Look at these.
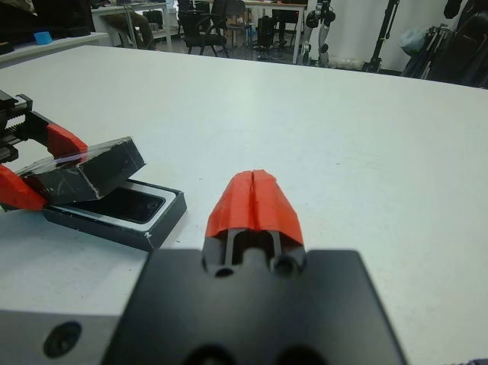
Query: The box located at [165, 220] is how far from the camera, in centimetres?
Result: It's roughly 16.7 cm from the lens.
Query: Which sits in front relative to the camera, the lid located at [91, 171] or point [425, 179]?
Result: Looks like the lid located at [91, 171].
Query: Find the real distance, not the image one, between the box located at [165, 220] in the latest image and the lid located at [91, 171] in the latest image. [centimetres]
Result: The distance is about 5.6 cm.
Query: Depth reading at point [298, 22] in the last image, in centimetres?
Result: That's 262.0 cm.
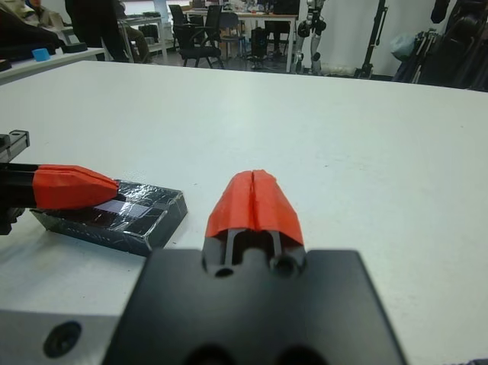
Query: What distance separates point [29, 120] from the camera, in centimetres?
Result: Around 36.5 cm.
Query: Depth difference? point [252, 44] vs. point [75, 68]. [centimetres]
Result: Just about 246.9 cm.
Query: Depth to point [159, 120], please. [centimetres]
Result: About 35.3 cm.
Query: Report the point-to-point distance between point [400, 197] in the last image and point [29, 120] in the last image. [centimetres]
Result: Straight line: 54.1 cm.
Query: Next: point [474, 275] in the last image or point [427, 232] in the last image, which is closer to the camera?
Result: That would be point [474, 275] in the last image.
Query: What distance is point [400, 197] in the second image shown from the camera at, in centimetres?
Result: About 21.4 cm.
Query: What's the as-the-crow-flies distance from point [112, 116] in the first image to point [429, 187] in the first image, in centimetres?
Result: Close to 41.0 cm.
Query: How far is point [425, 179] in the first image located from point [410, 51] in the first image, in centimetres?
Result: I'd say 266.3 cm.
